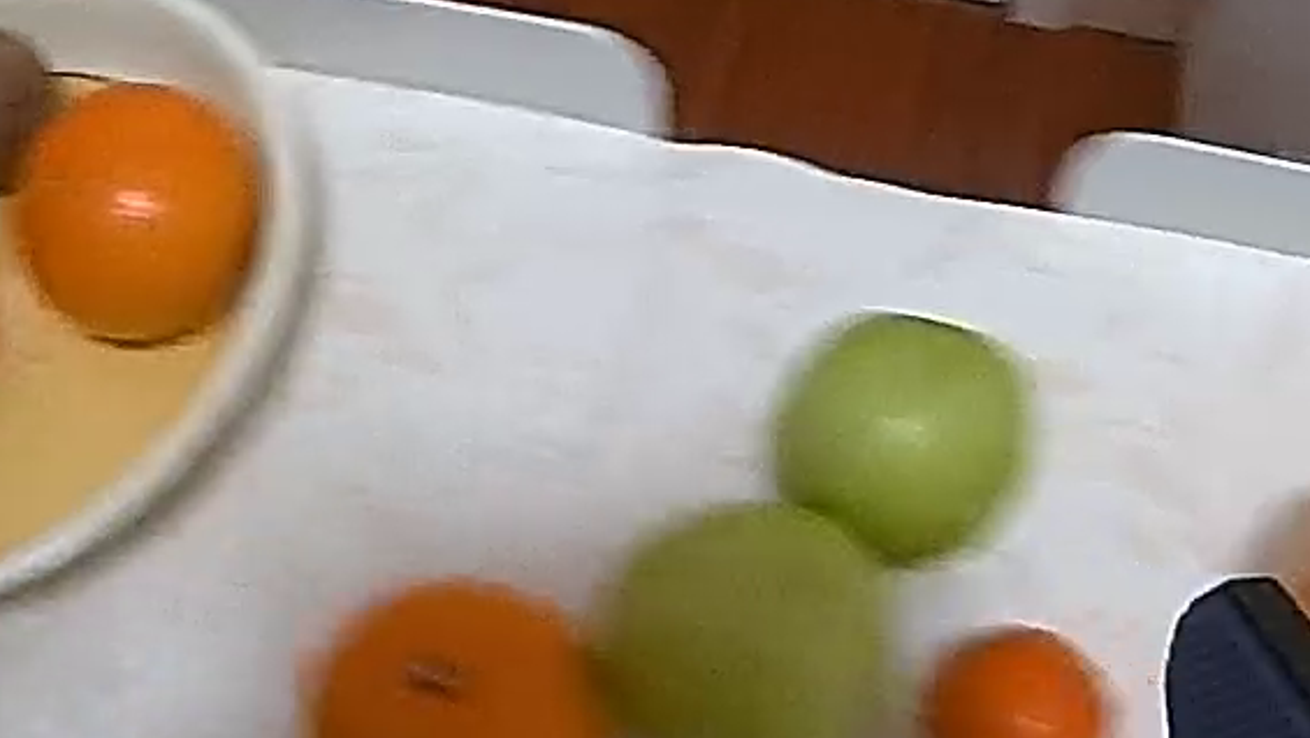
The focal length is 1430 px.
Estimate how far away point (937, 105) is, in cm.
131.9
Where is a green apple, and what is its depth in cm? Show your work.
Position in the image: (907, 423)
Edges: (803, 366), (1009, 493)
Size in pixels = sqrt((1009 - 803)^2 + (493 - 366)^2) = 242 px
Real size: about 4.7 cm
Distance from the camera = focal length * real size / size in pixels = 1430 * 4.7 / 242 = 27.8 cm
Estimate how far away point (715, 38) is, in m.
1.402
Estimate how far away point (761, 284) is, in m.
0.331
